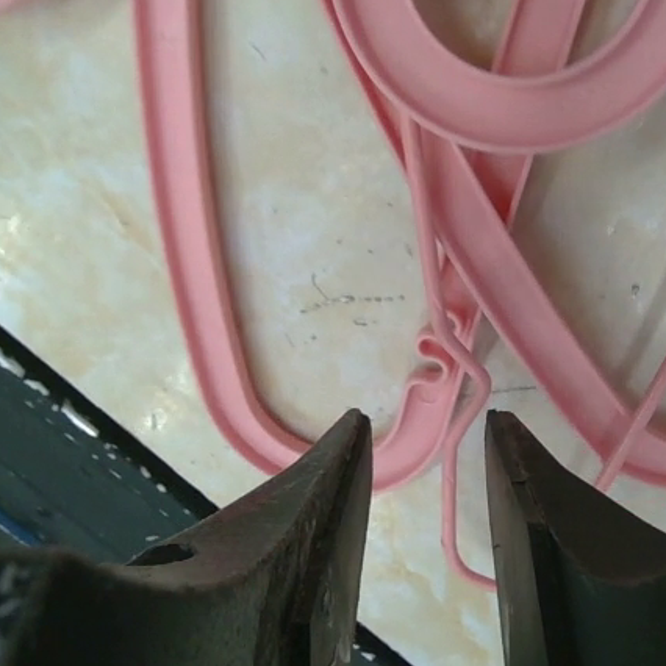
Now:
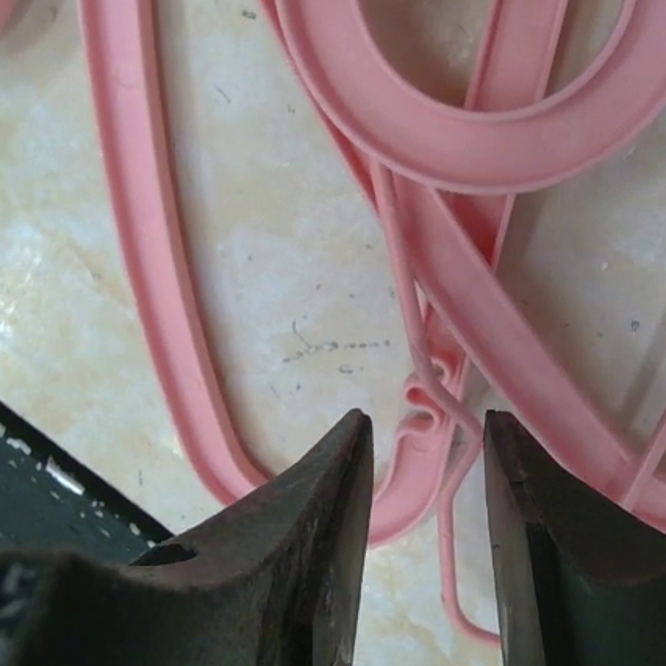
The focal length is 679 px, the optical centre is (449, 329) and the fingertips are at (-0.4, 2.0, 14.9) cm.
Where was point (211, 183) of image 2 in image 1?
[243, 137]
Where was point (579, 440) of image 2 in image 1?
[579, 393]
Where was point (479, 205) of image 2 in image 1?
[498, 166]
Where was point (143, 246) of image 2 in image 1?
[173, 194]
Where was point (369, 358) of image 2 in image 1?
[384, 312]
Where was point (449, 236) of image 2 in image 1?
[469, 193]
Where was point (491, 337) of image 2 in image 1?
[502, 293]
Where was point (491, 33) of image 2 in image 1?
[519, 5]
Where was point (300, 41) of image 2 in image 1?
out of view
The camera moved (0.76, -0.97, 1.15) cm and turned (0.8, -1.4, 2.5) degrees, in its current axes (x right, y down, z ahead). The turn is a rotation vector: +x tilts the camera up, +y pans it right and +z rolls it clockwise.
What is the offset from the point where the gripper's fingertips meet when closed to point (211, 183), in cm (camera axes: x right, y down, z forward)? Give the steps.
Same point in image 1: (243, 137)
Lens distortion: small
With the camera's turn undone = (243, 137) rotated by (-0.8, 1.4, -2.5) degrees = (254, 157)
Parallax in x = 254 - 211 = 43 px
Pixels from centre = 254 - 449 = -195 px
Depth = (focal length · move right - pixels from centre · move ahead) / parallax = (679 · 0.76 - (-195) · 1.15) / 43 = (516.04 - (-224.25)) / 43 = 740.29 / 43 = 17.2 cm
Right of the camera = (x - centre x) · depth / focal length = (211 - 449) · 17.2 / 679 = -6.0 cm
Down from the camera = (y - centre y) · depth / focal length = (183 - 329) · 17.2 / 679 = -3.7 cm
From the fingertips = (right, down, depth) - fingertips = (-6.0, -3.7, 17.2) - (-0.4, 2.0, 14.9) = (-5.6, -5.7, 2.3) cm
Would the fingertips close on that exact spot? no
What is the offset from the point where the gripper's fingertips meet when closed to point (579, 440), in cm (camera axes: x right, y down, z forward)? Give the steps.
Same point in image 1: (579, 393)
Lens distortion: small
With the camera's turn undone = (579, 393) rotated by (-0.8, 1.4, -2.5) degrees = (599, 397)
Parallax in y = 397 - 440 = -43 px
Pixels from centre = 397 - 329 = 68 px
Depth = (focal length · move down - pixels from centre · move ahead) / parallax = (679 · (-0.97) - 68 · 1.15) / (-43) = (-658.63 - 78.2) / (-43) = -736.83 / (-43) = 17.1 cm
Right of the camera = (x - centre x) · depth / focal length = (579 - 449) · 17.1 / 679 = 3.3 cm
Down from the camera = (y - centre y) · depth / focal length = (440 - 329) · 17.1 / 679 = 2.8 cm
From the fingertips = (right, down, depth) - fingertips = (3.3, 2.8, 17.1) - (-0.4, 2.0, 14.9) = (3.7, 0.8, 2.2) cm
Would the fingertips close on that exact spot? no
